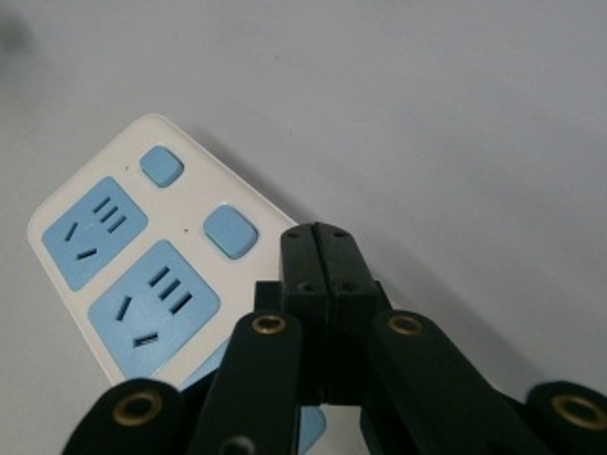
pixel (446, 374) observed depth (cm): 5.9
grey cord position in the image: Not in this picture.
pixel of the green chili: Can't see any green chili.
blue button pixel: (230, 230)
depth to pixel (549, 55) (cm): 16.0
